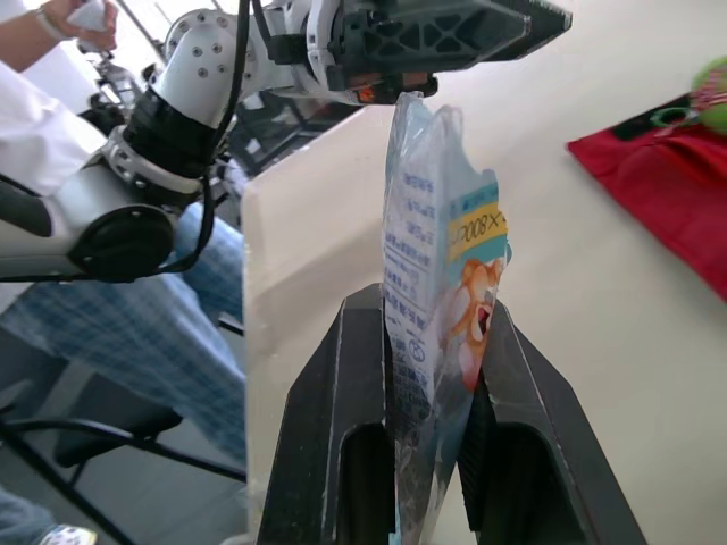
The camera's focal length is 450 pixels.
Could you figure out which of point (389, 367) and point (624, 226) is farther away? point (624, 226)
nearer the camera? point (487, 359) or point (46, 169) point (487, 359)
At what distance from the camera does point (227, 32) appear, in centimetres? 27.3 cm
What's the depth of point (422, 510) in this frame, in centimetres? 7.0 cm
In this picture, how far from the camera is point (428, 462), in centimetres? 6.6 cm
